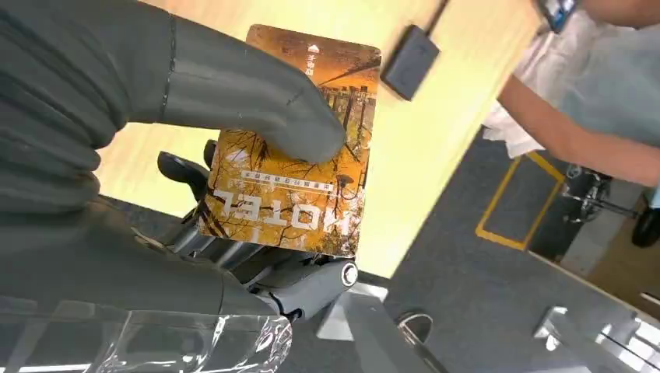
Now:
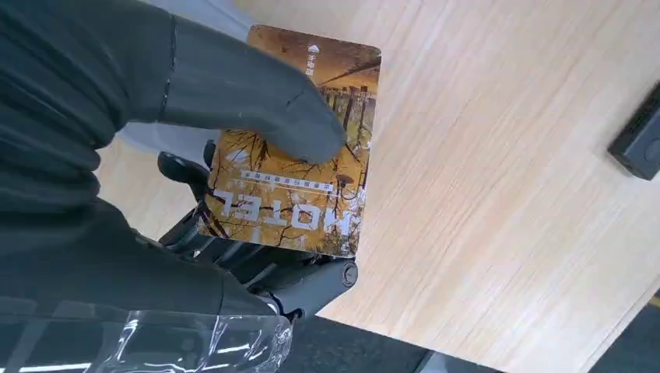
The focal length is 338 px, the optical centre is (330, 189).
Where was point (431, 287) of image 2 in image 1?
hidden
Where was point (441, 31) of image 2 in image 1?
out of view
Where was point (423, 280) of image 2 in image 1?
hidden
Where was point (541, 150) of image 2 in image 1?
hidden
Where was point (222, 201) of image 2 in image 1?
moved
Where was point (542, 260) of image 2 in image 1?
hidden
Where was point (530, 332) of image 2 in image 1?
hidden
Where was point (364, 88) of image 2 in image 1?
moved
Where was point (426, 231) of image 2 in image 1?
hidden
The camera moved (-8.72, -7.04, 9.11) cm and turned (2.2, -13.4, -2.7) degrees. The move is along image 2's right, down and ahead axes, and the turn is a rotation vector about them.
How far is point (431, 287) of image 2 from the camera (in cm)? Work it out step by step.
Same point in image 1: hidden, so can't triangulate
Depth ≈ 29.1 cm
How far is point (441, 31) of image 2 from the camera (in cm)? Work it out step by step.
Same point in image 1: out of view, so can't triangulate
Depth ≈ 21.5 cm
